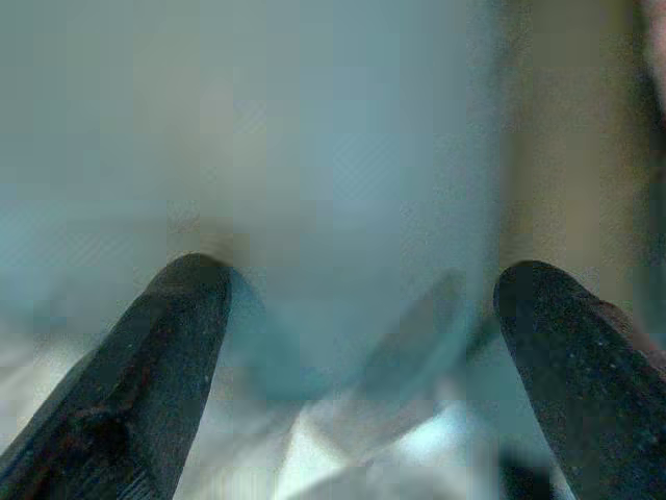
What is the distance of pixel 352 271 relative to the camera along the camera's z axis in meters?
0.107

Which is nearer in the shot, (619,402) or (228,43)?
(619,402)

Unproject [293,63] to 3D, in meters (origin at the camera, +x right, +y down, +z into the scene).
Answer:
(-0.010, -0.041, 0.091)

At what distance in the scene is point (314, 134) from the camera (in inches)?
3.85

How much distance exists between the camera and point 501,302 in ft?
0.307

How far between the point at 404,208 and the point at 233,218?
0.045 metres

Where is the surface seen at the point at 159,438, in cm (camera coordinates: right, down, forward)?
(-2.8, 2.9, 6.5)

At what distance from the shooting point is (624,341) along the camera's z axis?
0.216 ft

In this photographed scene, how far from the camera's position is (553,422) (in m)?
0.076

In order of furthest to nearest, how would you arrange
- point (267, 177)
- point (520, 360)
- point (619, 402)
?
point (267, 177)
point (520, 360)
point (619, 402)

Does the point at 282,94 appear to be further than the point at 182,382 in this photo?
Yes

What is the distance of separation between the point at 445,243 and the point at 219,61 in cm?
7.2

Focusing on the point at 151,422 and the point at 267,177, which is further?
the point at 267,177

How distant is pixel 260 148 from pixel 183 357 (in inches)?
2.16

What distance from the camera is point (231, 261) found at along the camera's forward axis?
4.18 inches

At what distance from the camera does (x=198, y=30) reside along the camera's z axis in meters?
0.091

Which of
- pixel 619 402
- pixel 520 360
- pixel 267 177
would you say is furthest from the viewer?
pixel 267 177

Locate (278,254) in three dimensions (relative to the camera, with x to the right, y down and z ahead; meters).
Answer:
(-0.015, 0.001, 0.106)

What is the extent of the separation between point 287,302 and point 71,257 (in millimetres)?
51

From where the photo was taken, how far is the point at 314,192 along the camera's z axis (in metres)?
0.108

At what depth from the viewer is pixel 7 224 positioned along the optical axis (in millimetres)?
94

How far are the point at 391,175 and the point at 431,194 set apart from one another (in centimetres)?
1.4
